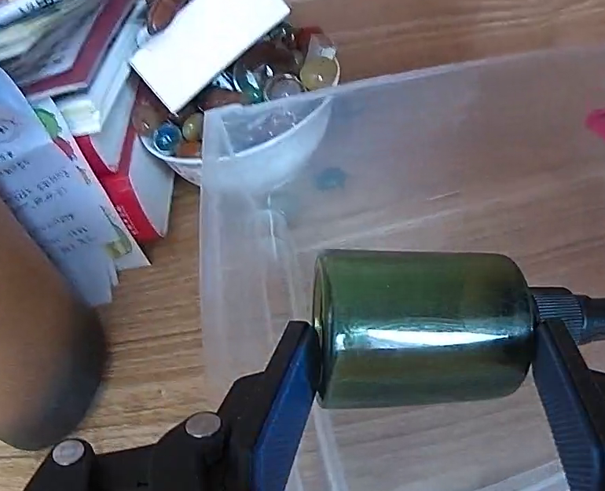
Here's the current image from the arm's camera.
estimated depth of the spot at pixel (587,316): 11.6 centimeters
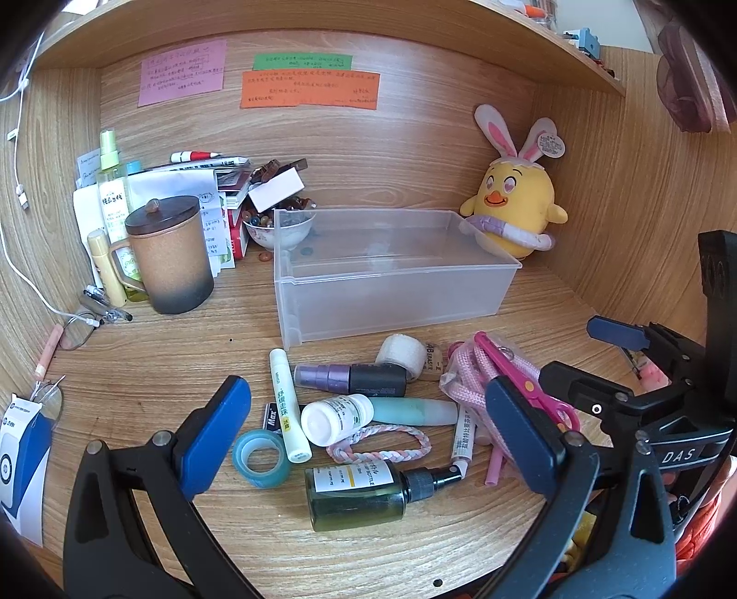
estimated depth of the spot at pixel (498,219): 38.9 centimeters
